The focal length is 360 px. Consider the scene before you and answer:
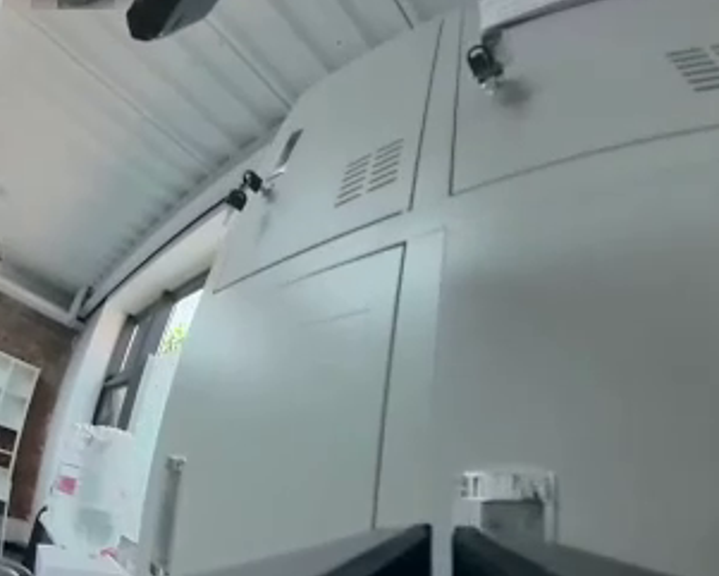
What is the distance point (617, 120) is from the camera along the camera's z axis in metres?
0.184

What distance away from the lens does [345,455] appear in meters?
0.183

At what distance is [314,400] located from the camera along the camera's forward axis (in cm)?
21.9

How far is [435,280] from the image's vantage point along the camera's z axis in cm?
20.6

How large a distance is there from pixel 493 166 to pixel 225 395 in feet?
0.879

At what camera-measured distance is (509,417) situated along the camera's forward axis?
0.450 feet

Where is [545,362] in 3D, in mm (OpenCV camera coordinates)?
(80, 31, 139)

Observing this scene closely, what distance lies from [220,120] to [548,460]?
2295mm

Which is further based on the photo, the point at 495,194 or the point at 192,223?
the point at 192,223

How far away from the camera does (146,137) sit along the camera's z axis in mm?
2119

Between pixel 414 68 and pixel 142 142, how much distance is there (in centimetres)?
233.7

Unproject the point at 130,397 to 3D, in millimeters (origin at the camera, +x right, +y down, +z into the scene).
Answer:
(-1835, 790, 2640)

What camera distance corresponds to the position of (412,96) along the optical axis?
36.7 centimetres

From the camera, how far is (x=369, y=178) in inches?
12.62

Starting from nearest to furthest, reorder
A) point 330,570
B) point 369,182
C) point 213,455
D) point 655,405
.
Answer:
point 330,570 → point 655,405 → point 213,455 → point 369,182

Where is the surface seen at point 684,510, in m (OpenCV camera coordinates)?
(0.108, 0.074, 0.075)

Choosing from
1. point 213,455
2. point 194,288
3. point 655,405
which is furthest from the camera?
point 194,288

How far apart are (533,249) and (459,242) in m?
0.048

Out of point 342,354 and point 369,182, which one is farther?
point 369,182

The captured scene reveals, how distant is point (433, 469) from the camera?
14.7cm

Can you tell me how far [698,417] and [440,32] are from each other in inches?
21.17

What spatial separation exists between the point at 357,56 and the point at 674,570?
1.927 meters

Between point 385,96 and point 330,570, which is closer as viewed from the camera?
point 330,570
